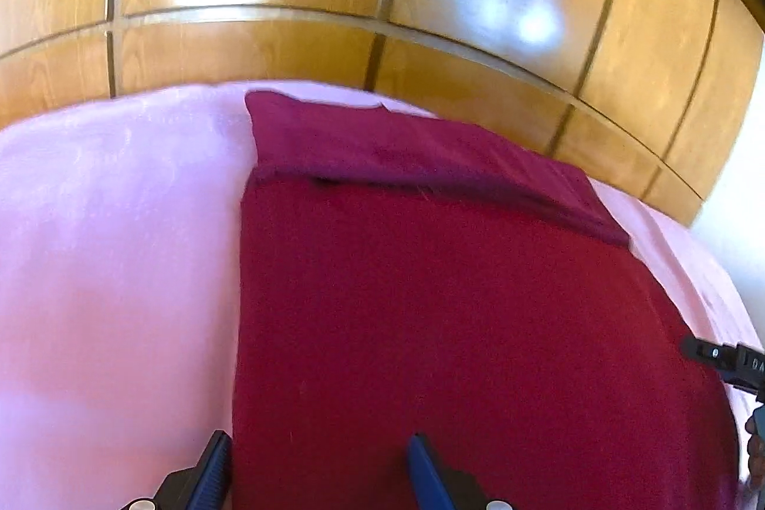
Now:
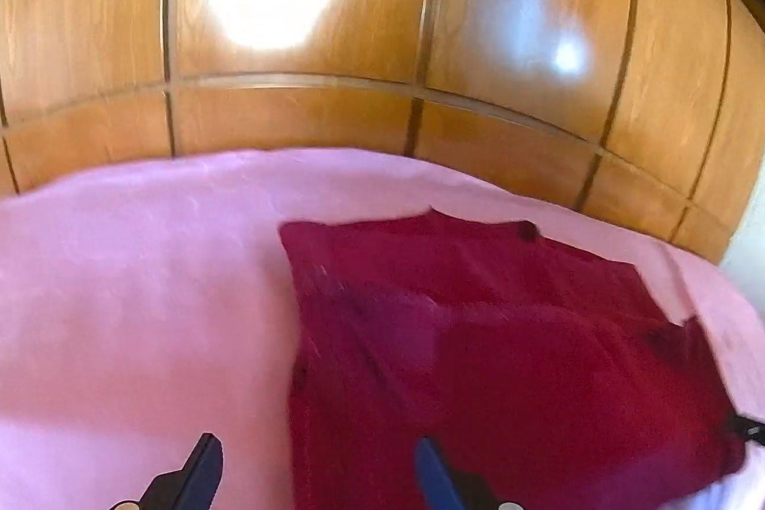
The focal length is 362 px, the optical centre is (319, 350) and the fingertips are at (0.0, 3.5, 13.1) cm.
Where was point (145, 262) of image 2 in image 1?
[67, 195]
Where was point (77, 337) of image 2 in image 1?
out of view
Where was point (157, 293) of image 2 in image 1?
[73, 226]
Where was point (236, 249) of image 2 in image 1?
[168, 173]
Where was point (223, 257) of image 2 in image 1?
[154, 182]
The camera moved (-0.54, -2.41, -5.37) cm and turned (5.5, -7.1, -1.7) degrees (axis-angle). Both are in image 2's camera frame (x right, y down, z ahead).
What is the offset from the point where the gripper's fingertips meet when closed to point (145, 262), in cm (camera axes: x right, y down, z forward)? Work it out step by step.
Same point in image 1: (67, 195)
Lens distortion: too large to triangulate
Estimated depth ≈ 29.5 cm
Right of the camera ≈ -15.8 cm
Down from the camera ≈ -8.1 cm
Offset = (right, down, depth) − fingertips = (-15.8, -8.1, 29.5) − (0.0, 3.5, 13.1) = (-15.8, -11.6, 16.4) cm
Would the fingertips close on that exact spot? no
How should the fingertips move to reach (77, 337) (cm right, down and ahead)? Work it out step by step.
Same point in image 1: out of view, so can't triangulate
Estimated depth ≈ 23.0 cm
Right of the camera ≈ -18.4 cm
Down from the camera ≈ -1.0 cm
Offset = (right, down, depth) − fingertips = (-18.4, -1.0, 23.0) − (0.0, 3.5, 13.1) = (-18.4, -4.5, 9.9) cm
Would the fingertips close on that exact spot? no
